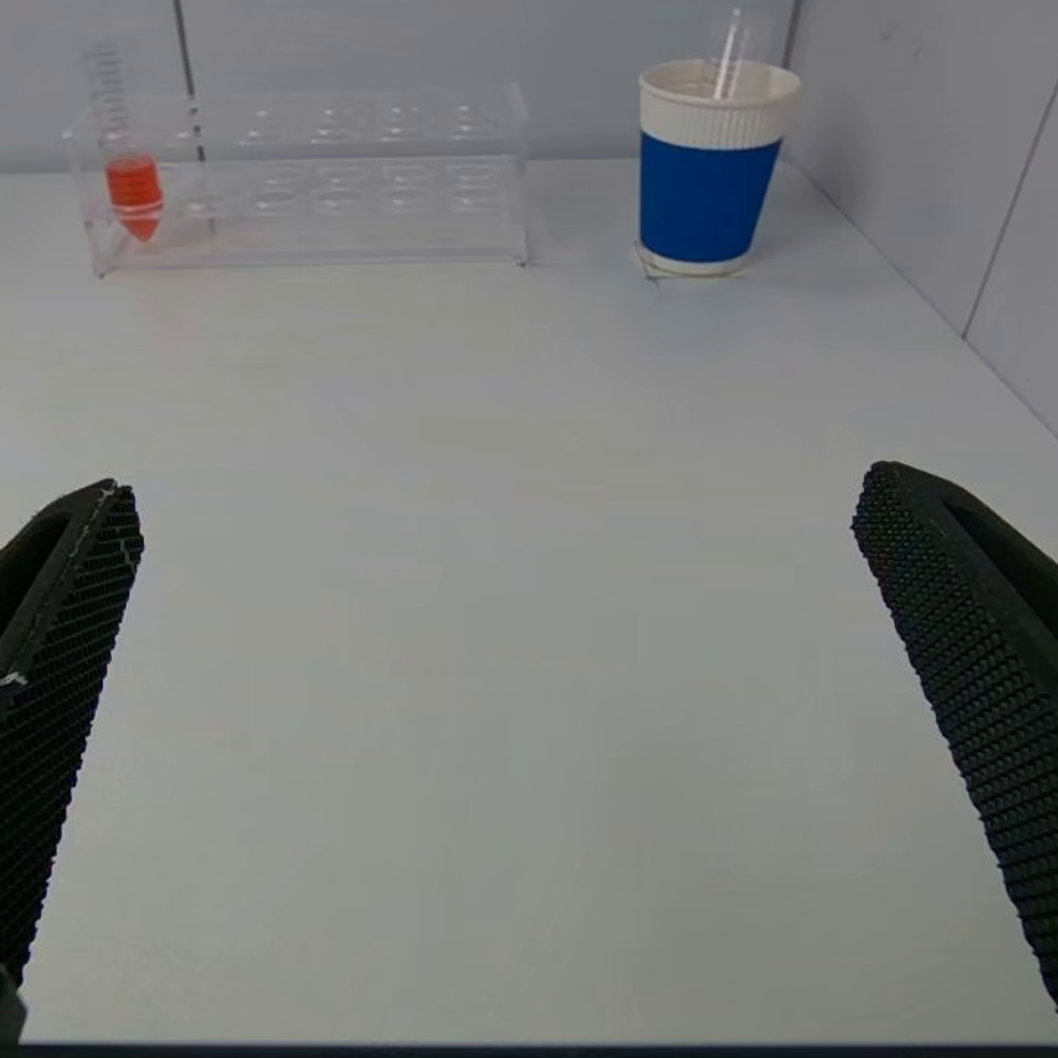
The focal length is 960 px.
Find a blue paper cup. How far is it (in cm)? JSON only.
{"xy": [707, 137], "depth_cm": 45.0}
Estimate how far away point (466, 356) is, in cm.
44.2
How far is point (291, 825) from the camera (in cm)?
24.9
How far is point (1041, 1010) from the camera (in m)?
0.208
